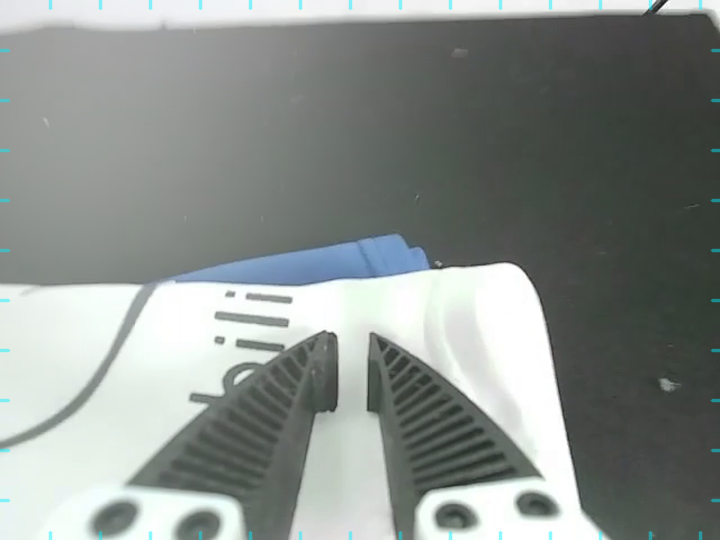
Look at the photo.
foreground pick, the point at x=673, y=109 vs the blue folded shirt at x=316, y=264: the blue folded shirt at x=316, y=264
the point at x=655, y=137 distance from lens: 0.288 metres
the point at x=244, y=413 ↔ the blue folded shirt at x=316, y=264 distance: 0.098 metres
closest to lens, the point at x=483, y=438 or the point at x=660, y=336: the point at x=483, y=438
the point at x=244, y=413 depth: 0.101 metres
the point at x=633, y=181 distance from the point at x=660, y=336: 0.084 metres
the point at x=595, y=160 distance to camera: 0.274 metres
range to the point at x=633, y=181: 0.273 metres
